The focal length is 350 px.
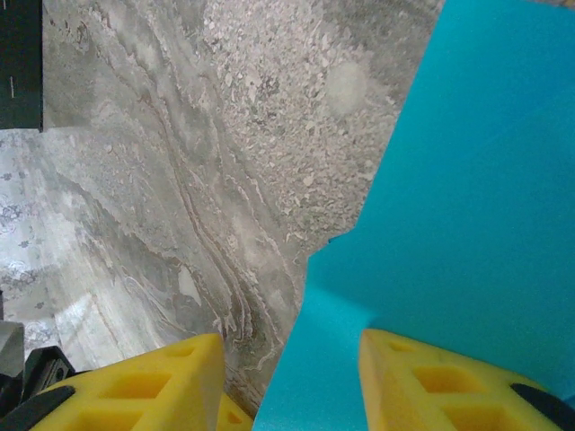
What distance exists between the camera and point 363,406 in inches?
3.91

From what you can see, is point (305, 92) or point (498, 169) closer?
point (498, 169)

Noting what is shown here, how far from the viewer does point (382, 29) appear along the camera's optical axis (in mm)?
74

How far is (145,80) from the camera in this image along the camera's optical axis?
0.16m

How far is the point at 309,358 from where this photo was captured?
11.2cm

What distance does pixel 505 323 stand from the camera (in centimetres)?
6.6

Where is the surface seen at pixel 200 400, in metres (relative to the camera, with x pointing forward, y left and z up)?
(0.073, 0.018, -0.039)

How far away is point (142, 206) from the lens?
0.636ft

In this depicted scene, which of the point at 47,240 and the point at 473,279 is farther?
the point at 47,240

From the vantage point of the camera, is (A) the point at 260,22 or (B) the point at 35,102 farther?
(B) the point at 35,102

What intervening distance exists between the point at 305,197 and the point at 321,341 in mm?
44

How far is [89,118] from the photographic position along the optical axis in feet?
0.75

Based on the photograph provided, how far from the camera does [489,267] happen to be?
2.61 inches

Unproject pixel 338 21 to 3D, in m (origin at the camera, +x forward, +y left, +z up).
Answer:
(0.081, -0.012, 0.045)

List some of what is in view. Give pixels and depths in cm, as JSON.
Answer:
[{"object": "paper", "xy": [467, 224], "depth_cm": 6.8}]

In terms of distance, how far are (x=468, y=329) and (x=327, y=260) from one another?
1.51 inches

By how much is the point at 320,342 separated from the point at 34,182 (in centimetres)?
48.7

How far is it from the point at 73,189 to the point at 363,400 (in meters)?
0.30
